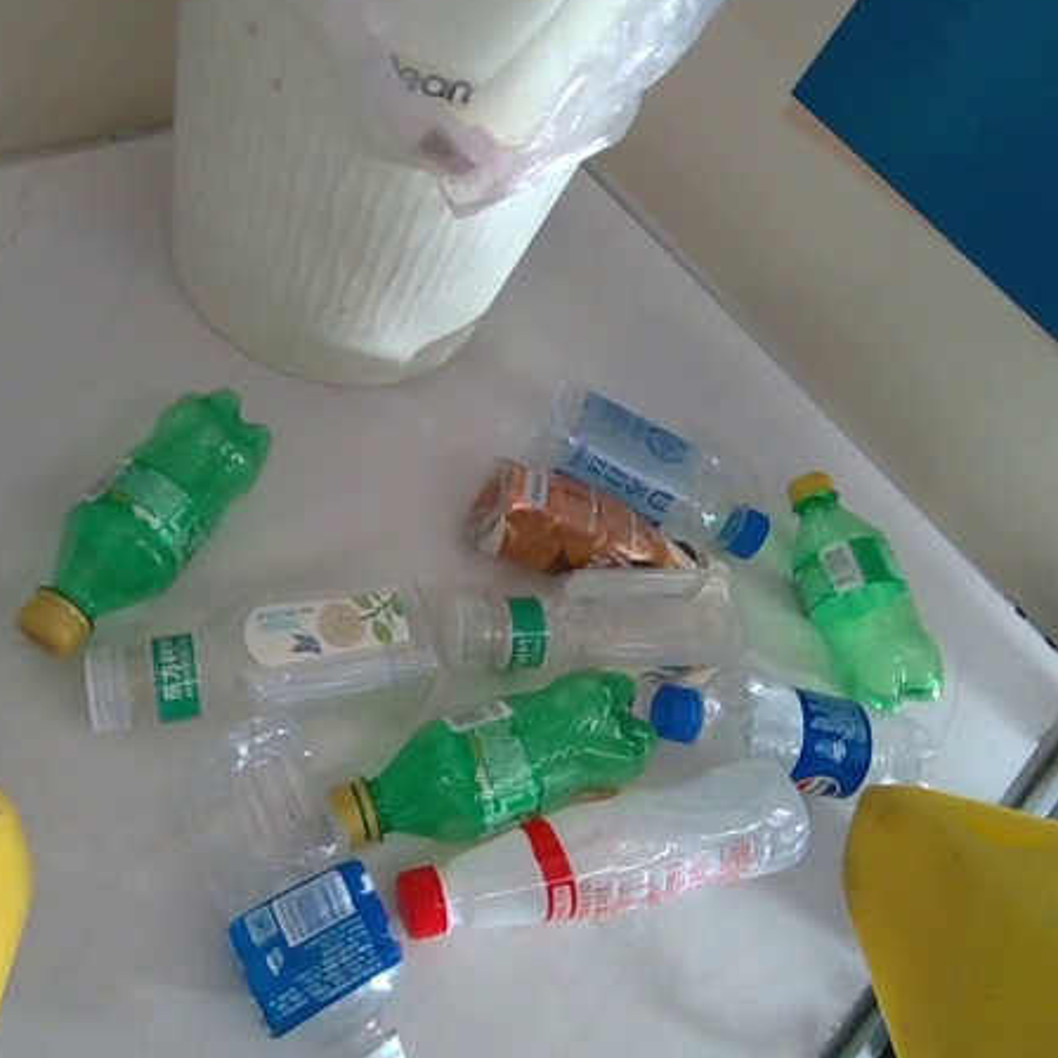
**Assess: is the blue label near (x=315, y=941) narrow enough for a finger spread of 1 inch?
A: Yes B: No**
B

**The blue label near (x=315, y=941) doesn't move. Which way, right or left, does the green bottle near (x=490, y=766) need to travel in the image to reach it?
A: left B: right**
A

**Which way, up or down in the image, would the blue label near (x=315, y=941) have to slide to end up at the green bottle near (x=490, y=766)?
A: down B: up**
B

**Hey, can you tell me if the green bottle near (x=490, y=766) is narrower than 1 inch?
A: No B: Yes**
A

